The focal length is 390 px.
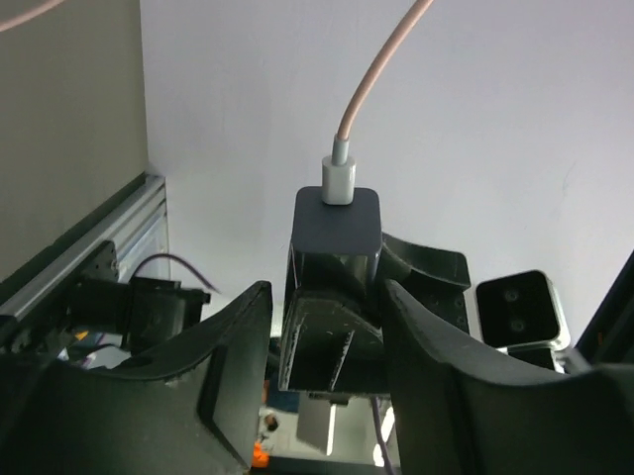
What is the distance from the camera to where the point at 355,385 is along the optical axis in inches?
7.12

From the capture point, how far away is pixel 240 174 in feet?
2.27

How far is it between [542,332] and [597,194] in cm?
61.1

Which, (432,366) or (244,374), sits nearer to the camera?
(432,366)

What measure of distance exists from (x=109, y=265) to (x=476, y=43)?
0.62m

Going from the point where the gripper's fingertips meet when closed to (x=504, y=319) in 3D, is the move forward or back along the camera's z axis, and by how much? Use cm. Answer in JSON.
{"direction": "forward", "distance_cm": 7.6}

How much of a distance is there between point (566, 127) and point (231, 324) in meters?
0.70

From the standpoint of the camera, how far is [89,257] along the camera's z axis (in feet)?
1.57

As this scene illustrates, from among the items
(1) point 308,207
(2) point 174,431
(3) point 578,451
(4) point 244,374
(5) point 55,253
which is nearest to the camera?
(3) point 578,451

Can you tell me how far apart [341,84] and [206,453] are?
23.85 inches

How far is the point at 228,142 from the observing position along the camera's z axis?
0.66m

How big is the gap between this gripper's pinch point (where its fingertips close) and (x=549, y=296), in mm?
145

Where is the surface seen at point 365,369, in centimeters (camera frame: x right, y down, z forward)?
(2.0, 6.1, 17.9)

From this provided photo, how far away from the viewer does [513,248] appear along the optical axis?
74.4 centimetres

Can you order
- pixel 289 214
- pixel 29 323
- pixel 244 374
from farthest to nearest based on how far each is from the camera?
1. pixel 289 214
2. pixel 29 323
3. pixel 244 374

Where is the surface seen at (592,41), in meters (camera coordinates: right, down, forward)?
(0.398, -0.290, 0.562)

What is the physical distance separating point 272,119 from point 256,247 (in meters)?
0.26

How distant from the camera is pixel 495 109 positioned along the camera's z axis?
0.61 m

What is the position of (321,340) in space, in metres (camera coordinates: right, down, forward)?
(0.000, 0.043, 0.162)

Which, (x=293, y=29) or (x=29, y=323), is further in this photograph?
(x=293, y=29)

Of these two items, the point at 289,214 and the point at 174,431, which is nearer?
the point at 174,431

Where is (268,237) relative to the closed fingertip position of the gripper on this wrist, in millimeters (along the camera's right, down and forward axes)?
(-104, -19, 606)

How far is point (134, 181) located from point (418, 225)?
0.50m

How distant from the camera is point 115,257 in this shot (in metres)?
0.54

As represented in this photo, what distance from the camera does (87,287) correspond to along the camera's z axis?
0.44m

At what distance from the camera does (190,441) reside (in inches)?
2.64

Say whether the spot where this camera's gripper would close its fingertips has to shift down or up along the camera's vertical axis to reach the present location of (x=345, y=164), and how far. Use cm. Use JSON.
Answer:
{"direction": "up", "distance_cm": 4.6}
